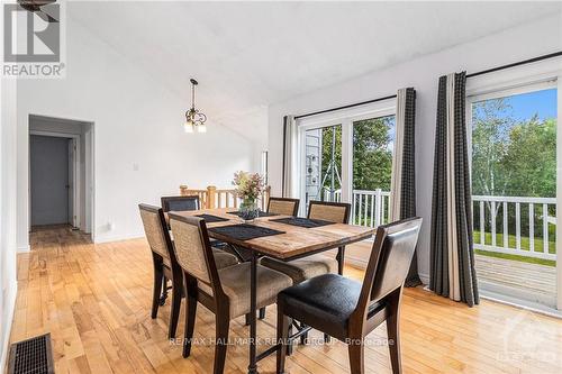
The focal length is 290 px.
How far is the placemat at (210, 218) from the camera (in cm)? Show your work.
Edge pixels: (195, 215), (228, 220)
True size ≈ 29.4 cm
Size in the image = √((228 − 195)² + (220 − 215)²) = 33 px
Distance from the camera = focal length × true size / size in the image = 290 × 29.4 / 33 = 258.4 cm
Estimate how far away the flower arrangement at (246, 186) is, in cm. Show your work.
Edge pixels: (232, 183), (264, 183)
True size ≈ 25.7 cm
Size in the image = 264 − 232 = 32 px
Distance from the camera = focal length × true size / size in the image = 290 × 25.7 / 32 = 232.9 cm
